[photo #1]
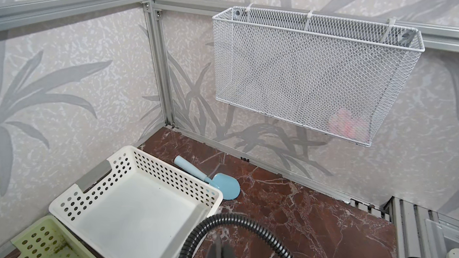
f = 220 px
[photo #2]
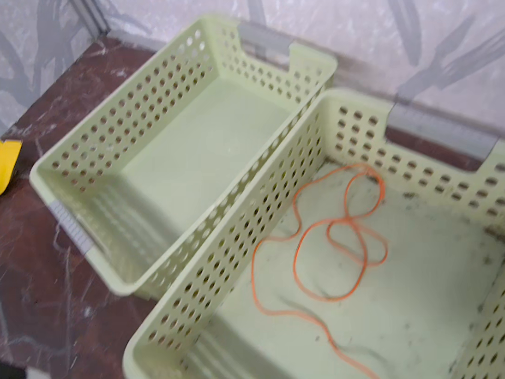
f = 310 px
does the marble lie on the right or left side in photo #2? left
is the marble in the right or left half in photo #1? right
